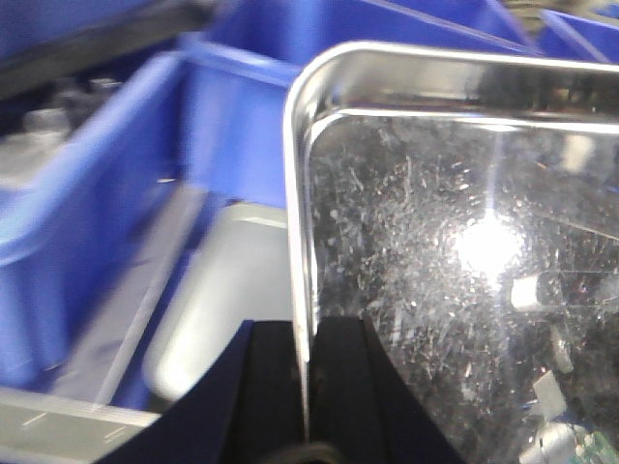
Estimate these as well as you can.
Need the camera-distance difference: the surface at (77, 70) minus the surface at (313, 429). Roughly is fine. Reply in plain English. 46 centimeters, approximately.
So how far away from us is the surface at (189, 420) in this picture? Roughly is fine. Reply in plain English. It's about 8 centimeters away.
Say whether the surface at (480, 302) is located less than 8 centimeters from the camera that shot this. No
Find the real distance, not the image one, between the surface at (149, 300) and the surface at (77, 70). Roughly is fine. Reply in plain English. That's roughly 29 centimeters.
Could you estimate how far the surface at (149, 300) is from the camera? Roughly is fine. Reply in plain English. I'd estimate 42 centimeters.
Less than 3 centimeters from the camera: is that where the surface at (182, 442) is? No
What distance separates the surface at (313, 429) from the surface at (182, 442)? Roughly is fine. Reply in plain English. My estimate is 2 centimeters.
